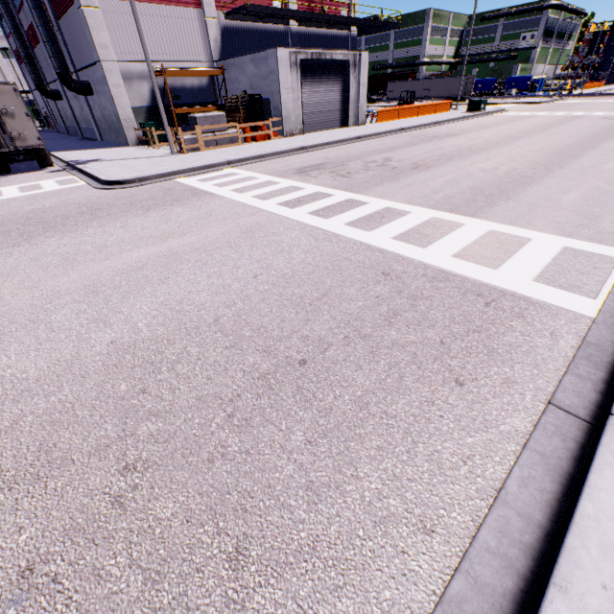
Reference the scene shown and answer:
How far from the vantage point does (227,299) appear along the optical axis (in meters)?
5.13

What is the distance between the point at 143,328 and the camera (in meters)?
4.60

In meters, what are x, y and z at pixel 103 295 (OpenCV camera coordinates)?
(-3.62, -0.20, 5.46)

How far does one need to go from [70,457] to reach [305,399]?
2343 mm

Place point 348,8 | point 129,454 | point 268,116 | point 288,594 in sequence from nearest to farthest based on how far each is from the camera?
1. point 288,594
2. point 129,454
3. point 268,116
4. point 348,8

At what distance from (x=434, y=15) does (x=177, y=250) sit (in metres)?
84.4

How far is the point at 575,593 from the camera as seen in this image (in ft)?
5.85

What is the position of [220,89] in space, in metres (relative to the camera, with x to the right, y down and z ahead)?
(-6.80, -17.01, 24.03)

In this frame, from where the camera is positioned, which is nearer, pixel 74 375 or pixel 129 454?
pixel 129 454

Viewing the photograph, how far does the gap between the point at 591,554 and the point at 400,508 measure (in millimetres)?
1162

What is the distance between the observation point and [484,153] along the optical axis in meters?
14.5

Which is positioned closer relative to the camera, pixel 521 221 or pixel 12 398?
pixel 12 398

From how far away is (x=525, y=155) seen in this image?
44.2 ft

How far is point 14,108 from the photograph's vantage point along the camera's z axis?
1545cm

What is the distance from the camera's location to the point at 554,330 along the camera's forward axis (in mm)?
4074

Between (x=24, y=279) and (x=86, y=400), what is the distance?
4399 millimetres

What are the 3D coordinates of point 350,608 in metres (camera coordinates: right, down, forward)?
(0.28, 1.96, 1.99)

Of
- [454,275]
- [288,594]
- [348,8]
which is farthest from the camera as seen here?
[348,8]

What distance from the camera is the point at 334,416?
10.4 ft

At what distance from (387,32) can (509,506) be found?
91.7 meters

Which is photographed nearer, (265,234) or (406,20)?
(265,234)

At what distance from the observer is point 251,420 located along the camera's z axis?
3.19m

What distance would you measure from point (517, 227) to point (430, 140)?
48.2ft
